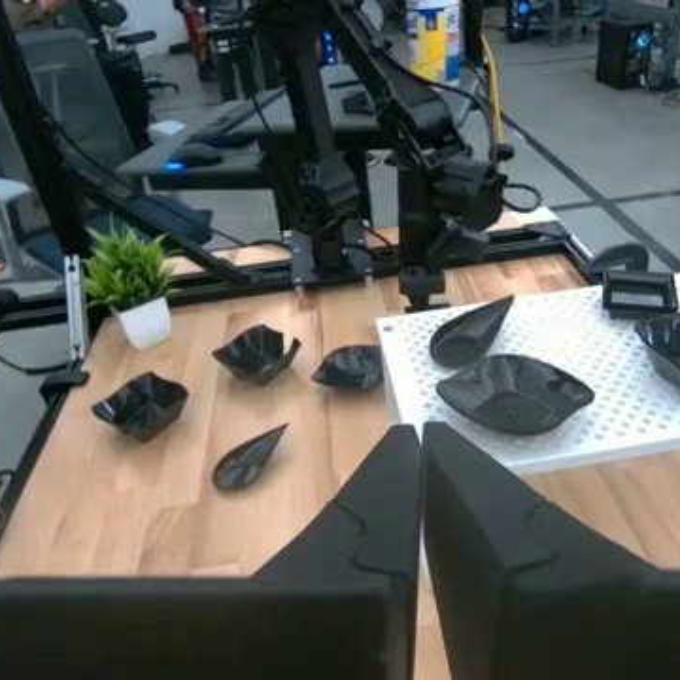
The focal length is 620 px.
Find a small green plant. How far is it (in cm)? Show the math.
Pixel: (127, 282)
Opposite edges: (87, 270), (170, 270)
Size in the image = 170 − 87 = 83 px
Physical size ≈ 10.3 cm
Distance = focal length × physical size ÷ size in the image = 620 × 10.3 ÷ 83 = 76.9 cm
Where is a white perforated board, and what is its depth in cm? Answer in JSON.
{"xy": [639, 422], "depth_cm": 44.6}
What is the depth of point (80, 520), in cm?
59.8
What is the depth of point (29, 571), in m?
0.552
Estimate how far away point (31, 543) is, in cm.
57.9
